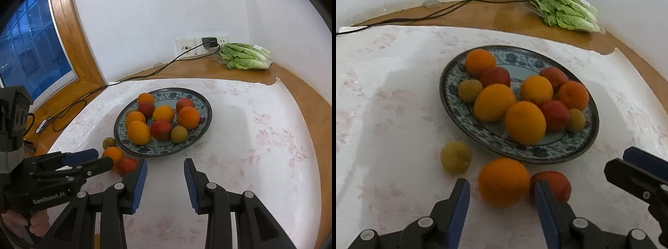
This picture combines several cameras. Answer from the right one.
Does the small yellow-green fruit at (455, 157) stretch wider than 10 millimeters? True or false?

true

The worktop at (347, 139) vs the patterned plate at (587, 139), which is nearer the lens? Reply in plain English.

Should be the worktop.

